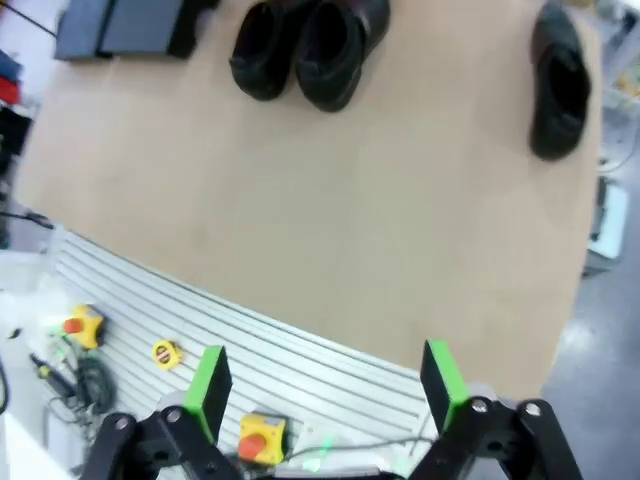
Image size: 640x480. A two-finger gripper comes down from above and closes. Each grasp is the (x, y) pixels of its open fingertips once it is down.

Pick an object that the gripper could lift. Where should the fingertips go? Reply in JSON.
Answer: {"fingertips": [[529, 92], [592, 110]]}

